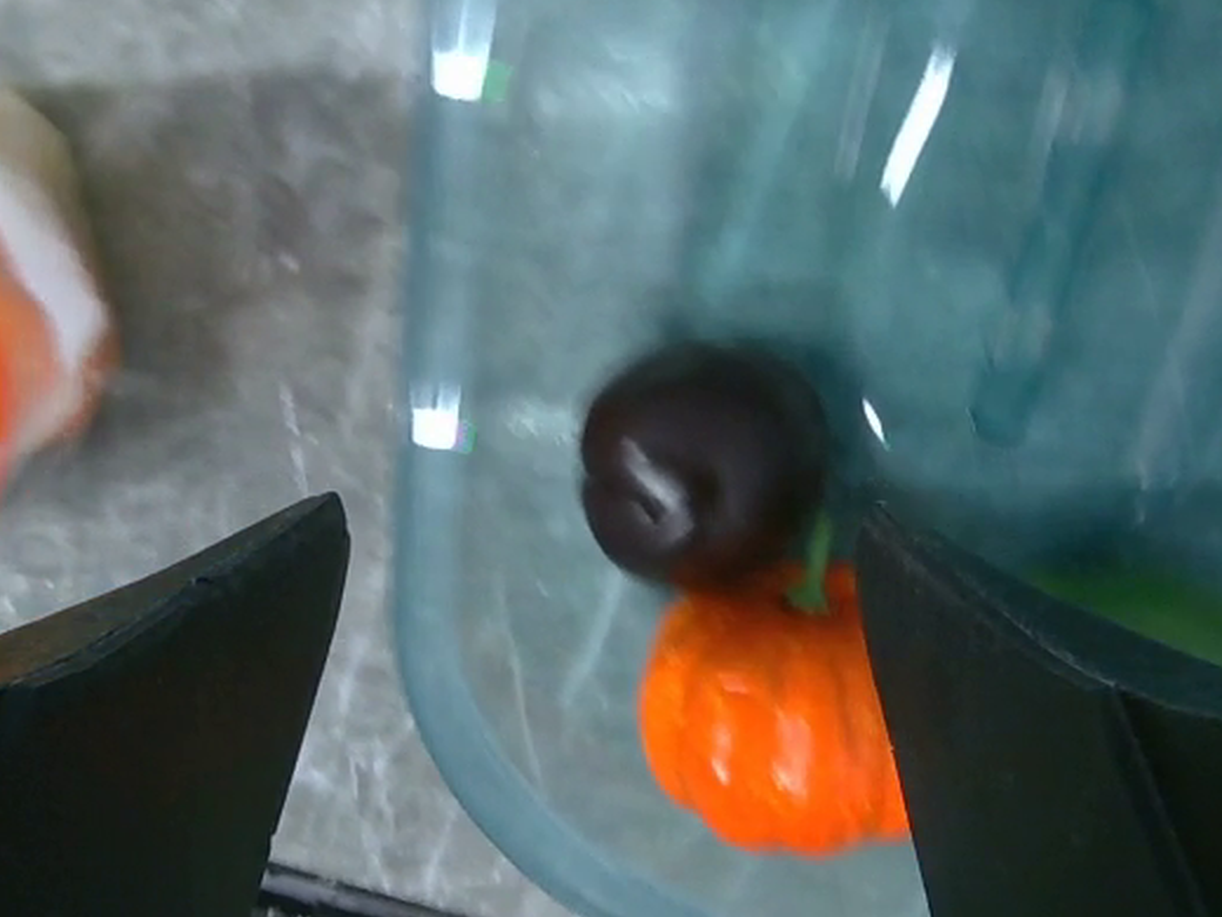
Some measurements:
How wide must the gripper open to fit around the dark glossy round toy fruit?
58 millimetres
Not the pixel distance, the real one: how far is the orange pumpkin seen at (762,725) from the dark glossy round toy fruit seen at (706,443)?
63 millimetres
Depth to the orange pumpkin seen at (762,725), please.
200 millimetres
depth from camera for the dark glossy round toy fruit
211 millimetres
